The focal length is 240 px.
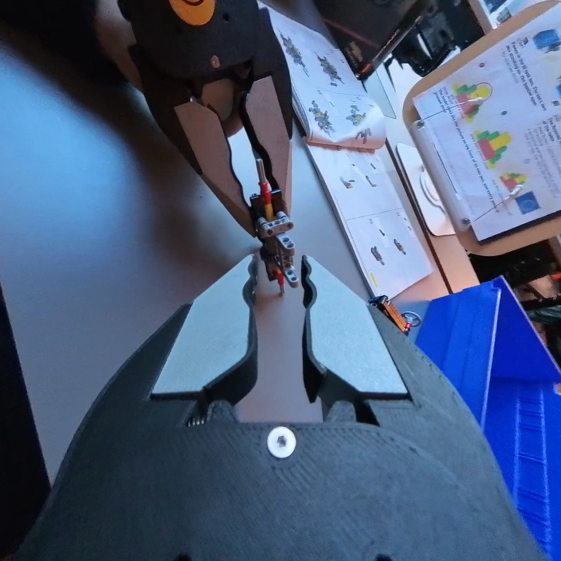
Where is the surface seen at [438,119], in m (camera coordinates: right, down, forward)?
(0.278, -0.283, 0.414)

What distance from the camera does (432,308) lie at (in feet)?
1.307

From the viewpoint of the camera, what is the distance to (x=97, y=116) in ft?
0.670

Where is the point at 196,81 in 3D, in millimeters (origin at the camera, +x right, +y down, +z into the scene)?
(-53, -125, 148)

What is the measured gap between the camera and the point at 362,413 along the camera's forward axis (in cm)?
6.4

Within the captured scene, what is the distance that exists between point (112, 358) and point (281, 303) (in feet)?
0.491

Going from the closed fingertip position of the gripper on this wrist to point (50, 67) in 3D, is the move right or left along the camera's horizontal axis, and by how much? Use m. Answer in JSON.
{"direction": "left", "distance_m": 0.190}

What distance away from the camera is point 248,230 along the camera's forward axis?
20.0 centimetres

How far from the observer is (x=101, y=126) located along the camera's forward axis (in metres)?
0.204

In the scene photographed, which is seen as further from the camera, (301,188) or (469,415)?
(301,188)

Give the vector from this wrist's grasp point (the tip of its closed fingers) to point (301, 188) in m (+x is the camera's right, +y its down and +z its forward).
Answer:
(0.029, -0.112, 0.168)

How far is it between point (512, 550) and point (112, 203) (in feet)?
0.841

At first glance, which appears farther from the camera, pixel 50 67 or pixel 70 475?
pixel 50 67

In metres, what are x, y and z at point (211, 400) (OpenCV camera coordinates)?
(-0.019, 0.033, 0.064)

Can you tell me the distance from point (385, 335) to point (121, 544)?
0.079 meters

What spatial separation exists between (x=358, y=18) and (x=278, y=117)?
1.705 ft

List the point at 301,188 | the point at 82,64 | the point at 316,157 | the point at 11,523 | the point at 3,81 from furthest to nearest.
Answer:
the point at 316,157, the point at 301,188, the point at 82,64, the point at 3,81, the point at 11,523

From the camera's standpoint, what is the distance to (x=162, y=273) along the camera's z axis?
198 mm

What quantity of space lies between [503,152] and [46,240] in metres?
0.606

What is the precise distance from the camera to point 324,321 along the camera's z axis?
8.7 centimetres

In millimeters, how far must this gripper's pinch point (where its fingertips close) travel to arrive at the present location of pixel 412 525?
128

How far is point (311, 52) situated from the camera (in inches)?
16.84

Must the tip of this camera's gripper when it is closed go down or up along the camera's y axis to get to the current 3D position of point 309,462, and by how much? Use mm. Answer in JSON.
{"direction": "down", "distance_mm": 50}

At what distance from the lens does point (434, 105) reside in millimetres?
415

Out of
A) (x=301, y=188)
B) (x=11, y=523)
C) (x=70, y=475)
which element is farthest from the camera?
(x=301, y=188)

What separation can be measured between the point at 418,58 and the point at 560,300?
207.3cm

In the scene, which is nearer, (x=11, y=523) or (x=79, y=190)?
(x=11, y=523)
